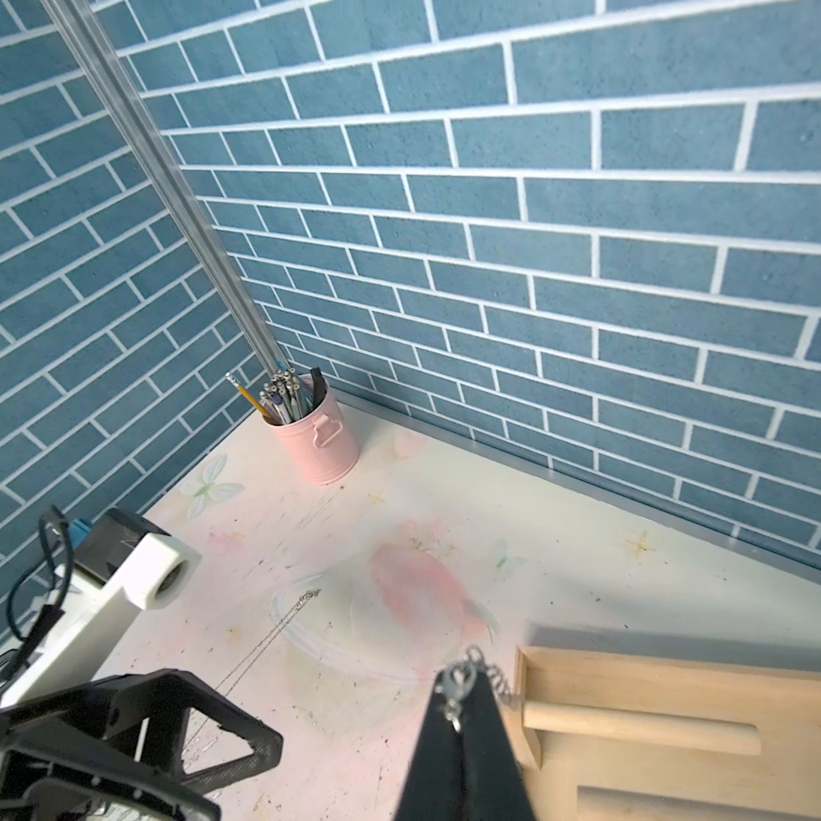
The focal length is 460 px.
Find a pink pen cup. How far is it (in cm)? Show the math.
Position in the image: (318, 440)
Edges: (293, 459), (347, 424)
Apparent span = √((347 − 293)² + (459 − 424)²) = 64 px
Physical span ≈ 8.4 cm
Depth = focal length × physical span ÷ apparent span = 460 × 8.4 ÷ 64 = 60.4 cm
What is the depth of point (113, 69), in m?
0.57
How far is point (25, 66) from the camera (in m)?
0.53
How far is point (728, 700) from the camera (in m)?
0.39
